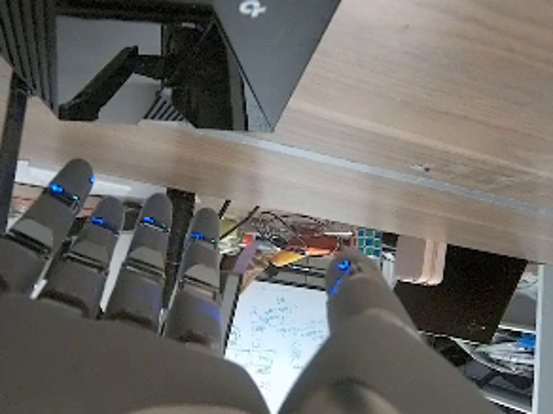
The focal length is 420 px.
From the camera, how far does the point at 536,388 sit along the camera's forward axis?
2039mm

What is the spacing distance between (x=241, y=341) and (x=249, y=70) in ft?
7.758

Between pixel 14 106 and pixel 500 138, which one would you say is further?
pixel 500 138

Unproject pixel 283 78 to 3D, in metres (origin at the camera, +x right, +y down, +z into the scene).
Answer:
(0.001, -0.050, 0.181)

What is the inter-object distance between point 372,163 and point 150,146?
199mm

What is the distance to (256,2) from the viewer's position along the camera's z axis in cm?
13.0

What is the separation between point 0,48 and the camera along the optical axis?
0.496 ft

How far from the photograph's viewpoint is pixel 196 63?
158 millimetres

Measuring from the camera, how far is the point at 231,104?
20.3 cm

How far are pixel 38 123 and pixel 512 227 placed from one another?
1.879ft

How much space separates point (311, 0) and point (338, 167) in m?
0.265

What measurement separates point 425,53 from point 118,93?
0.460 feet

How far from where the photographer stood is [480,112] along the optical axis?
26.3cm

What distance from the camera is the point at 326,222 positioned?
0.944 metres

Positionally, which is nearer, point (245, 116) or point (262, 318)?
point (245, 116)

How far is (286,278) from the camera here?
2.600 meters

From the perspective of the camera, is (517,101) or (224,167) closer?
(517,101)

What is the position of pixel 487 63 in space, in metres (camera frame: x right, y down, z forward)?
(0.093, -0.060, 0.210)

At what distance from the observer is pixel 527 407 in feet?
7.471

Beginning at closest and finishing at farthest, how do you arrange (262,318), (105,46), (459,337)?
(105,46) < (459,337) < (262,318)

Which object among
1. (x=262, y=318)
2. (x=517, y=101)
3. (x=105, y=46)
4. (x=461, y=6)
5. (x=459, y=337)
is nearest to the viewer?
(x=105, y=46)

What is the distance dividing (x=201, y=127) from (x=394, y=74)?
10.2 cm

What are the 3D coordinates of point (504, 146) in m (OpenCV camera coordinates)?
(0.149, -0.037, 0.311)
